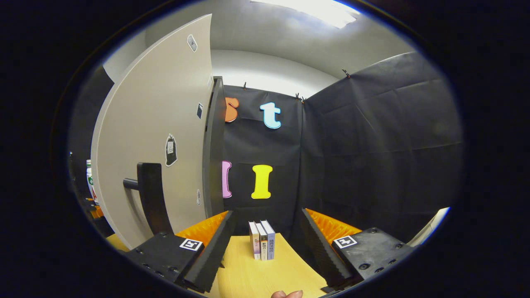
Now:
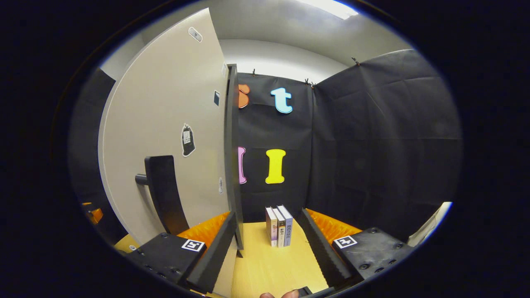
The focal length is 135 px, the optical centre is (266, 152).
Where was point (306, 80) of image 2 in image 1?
[297, 95]
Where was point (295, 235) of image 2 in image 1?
[278, 249]
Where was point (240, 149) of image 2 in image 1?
[225, 163]
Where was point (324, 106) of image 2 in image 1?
[313, 122]
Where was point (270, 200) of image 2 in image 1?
[255, 215]
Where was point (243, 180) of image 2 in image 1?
[228, 194]
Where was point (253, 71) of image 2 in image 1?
[244, 84]
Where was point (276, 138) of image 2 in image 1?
[263, 153]
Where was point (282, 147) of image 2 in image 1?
[269, 162]
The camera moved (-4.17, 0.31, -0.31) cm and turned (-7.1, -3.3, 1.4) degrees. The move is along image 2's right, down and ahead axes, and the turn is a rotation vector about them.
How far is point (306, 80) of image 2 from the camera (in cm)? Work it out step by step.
Same point in image 1: (297, 95)
Lens distortion: too large to triangulate
Estimated depth: about 112.5 cm
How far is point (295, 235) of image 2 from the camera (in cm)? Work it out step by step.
Same point in image 1: (278, 249)
Lens distortion: too large to triangulate
Estimated depth: about 62.3 cm
